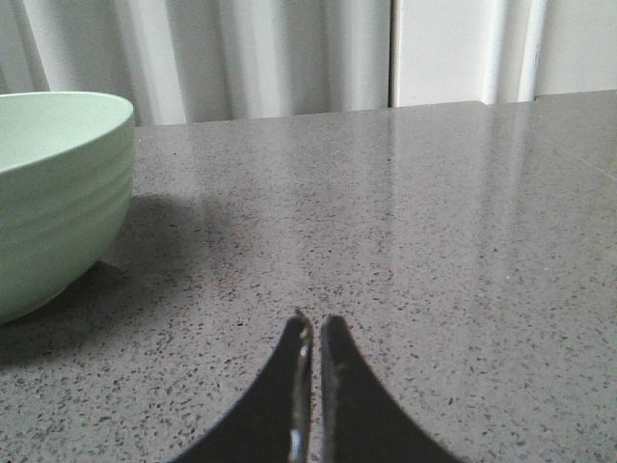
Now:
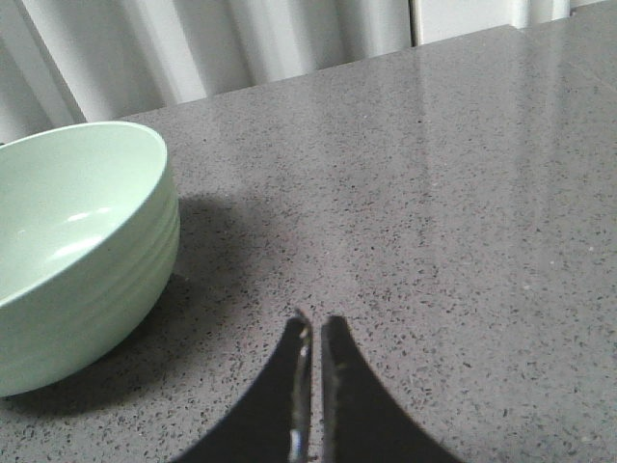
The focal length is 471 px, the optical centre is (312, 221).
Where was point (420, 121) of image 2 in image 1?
[389, 159]
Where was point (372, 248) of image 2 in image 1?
[329, 251]
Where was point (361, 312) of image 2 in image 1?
[309, 302]
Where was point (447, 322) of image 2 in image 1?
[398, 318]
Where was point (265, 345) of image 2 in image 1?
[201, 324]
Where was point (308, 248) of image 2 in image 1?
[263, 246]
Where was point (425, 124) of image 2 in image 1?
[394, 162]
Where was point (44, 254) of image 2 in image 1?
out of view
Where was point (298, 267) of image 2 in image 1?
[250, 261]
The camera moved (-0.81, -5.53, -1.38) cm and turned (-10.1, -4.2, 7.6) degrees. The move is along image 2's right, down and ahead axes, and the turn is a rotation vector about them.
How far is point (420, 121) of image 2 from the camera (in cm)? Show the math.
Same point in image 1: (389, 159)
Lens distortion: small
Corrected for the turn = (389, 159) rotated by (10.1, 4.2, -7.6) degrees = (414, 57)
Parallax in y = 57 - 121 = -64 px
Pixels from centre = 57 - 221 = -164 px
Depth = (focal length * move down - pixels from centre * move ahead) / parallax = (471 * (-5.53) - (-164) * (-1.38)) / (-64) = (-2604.63 - 226.32) / (-64) = -2830.95 / (-64) = 44.2 cm
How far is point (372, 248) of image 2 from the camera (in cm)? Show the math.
Same point in image 1: (329, 251)
Lens distortion: small
Corrected for the turn = (329, 251) rotated by (10.1, 4.2, -7.6) degrees = (362, 163)
Parallax in y = 163 - 248 = -85 px
Pixels from centre = 163 - 221 = -58 px
Depth = (focal length * move down - pixels from centre * move ahead) / parallax = (471 * (-5.53) - (-58) * (-1.38)) / (-85) = (-2604.63 - 80.04) / (-85) = -2684.67 / (-85) = 31.6 cm
